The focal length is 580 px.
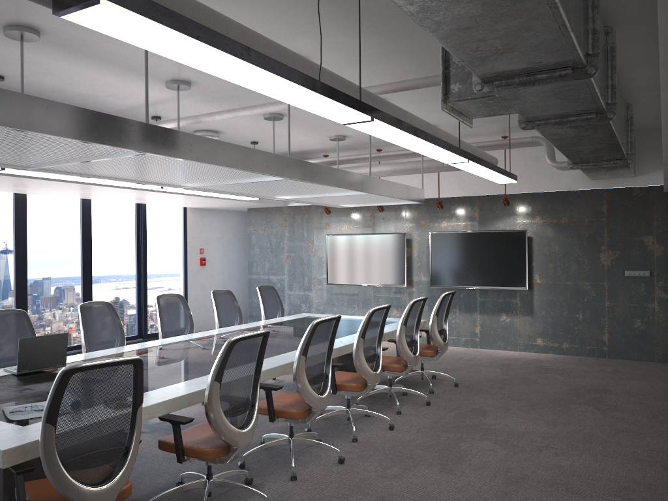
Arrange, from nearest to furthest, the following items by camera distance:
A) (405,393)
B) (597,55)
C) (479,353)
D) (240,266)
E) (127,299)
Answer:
(597,55)
(405,393)
(479,353)
(127,299)
(240,266)

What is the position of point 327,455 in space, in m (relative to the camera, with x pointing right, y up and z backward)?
(-0.05, -1.66, -4.68)

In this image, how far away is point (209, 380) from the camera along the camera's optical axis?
11.3 ft

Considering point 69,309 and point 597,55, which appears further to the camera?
point 69,309

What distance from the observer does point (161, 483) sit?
163 inches

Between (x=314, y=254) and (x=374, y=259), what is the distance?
137cm

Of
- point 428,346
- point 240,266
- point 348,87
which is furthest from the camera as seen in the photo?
point 240,266

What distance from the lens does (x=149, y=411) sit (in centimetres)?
342

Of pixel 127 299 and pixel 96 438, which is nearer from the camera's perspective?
pixel 96 438

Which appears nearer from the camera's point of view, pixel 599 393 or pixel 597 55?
pixel 597 55

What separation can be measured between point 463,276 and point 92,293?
627cm

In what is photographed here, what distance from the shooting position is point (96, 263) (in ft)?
32.5

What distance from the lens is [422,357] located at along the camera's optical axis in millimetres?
6971

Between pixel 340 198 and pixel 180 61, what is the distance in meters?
5.01

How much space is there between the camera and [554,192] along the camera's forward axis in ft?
29.5

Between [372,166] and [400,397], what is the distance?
359 cm

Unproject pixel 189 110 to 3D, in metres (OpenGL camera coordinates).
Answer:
(-1.73, 1.68, -6.94)

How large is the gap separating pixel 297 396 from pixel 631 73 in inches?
174

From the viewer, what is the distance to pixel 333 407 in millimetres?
5553

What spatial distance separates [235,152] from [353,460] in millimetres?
2578

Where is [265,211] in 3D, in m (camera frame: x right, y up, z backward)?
(-1.38, 0.79, -11.75)

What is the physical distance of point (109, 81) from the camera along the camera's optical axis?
5740 mm

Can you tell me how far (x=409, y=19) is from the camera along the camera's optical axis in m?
4.27
